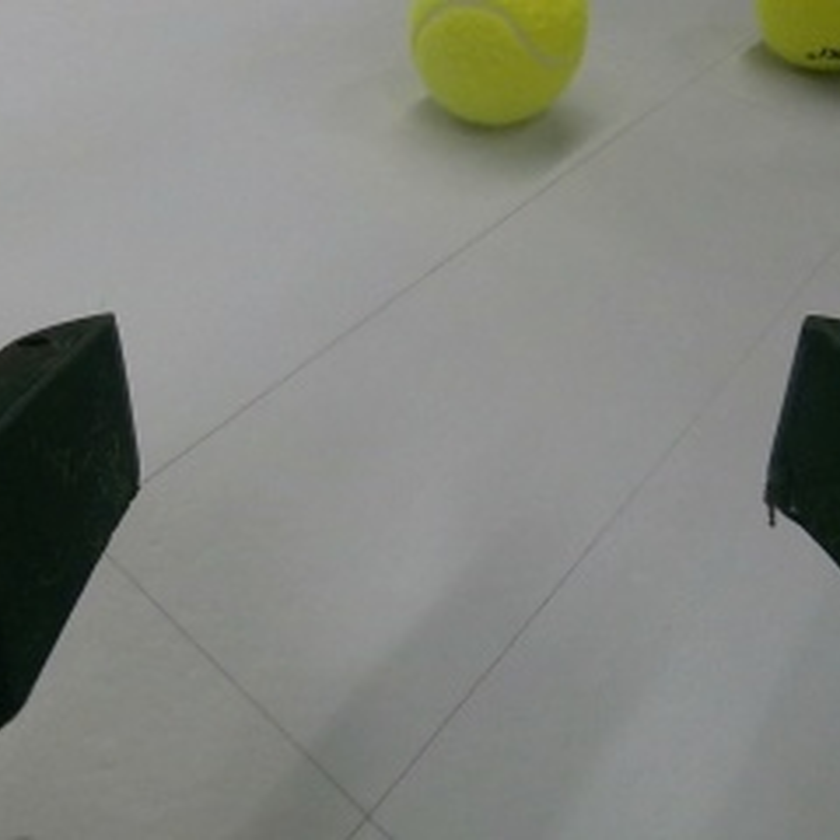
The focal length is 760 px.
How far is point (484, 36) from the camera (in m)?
0.258
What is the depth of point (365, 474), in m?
0.189
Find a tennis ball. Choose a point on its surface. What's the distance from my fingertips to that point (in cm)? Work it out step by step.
Where the fingertips would meet: at (438, 387), depth: about 10.8 cm
Tennis ball: at (495, 47), depth: about 25.9 cm
Ahead = object depth - fingertip depth = 25.9 - 10.8 = 15.1 cm
Right of the fingertips: about 2.6 cm
Down from the fingertips: about -12.3 cm
Total distance = sqrt(ahead^2 + right^2 + down^2) = sqrt(15.1^2 + 2.6^2 + (-12.3)^2) = 19.6 cm
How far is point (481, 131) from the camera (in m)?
0.301
